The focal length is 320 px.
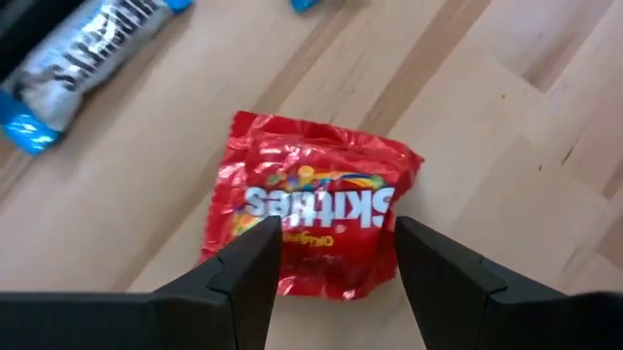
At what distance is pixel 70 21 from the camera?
129 mm

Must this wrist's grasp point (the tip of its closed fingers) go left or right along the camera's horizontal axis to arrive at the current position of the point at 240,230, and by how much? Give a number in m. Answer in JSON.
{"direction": "left", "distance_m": 0.037}

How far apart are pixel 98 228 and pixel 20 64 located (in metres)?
0.074

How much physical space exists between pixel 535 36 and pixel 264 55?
0.120 metres

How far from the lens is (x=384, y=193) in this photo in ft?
0.347

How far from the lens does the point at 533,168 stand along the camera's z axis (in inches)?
5.13

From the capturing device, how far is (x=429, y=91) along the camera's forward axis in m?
0.135

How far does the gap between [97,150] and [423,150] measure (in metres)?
0.138

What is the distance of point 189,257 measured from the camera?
0.127 metres

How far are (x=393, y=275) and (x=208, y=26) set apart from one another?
131 millimetres

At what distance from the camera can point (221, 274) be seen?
0.065 m

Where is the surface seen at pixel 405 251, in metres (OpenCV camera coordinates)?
(0.028, 0.022, 0.095)

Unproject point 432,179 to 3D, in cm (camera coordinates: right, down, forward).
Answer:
(4.9, 0.1, 13.0)

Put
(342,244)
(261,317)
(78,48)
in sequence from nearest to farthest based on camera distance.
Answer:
(261,317) → (342,244) → (78,48)

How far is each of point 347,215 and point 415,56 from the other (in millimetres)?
79

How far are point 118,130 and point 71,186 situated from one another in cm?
3.0

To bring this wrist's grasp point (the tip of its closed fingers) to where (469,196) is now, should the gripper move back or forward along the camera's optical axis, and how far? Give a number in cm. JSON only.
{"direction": "forward", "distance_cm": 1.9}

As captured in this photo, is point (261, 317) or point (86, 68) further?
point (86, 68)

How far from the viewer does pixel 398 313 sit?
4.87 inches

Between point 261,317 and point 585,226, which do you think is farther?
point 585,226

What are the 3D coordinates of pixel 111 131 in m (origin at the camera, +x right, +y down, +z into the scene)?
(-0.086, -0.020, 0.133)

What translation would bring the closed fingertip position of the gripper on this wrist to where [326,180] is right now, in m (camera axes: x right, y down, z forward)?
(-0.005, -0.018, 0.002)

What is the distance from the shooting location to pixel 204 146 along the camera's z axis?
0.434 feet

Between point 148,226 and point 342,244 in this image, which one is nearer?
point 342,244

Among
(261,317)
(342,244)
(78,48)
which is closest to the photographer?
(261,317)

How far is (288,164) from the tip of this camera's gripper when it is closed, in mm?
31

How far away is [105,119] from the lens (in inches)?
5.28
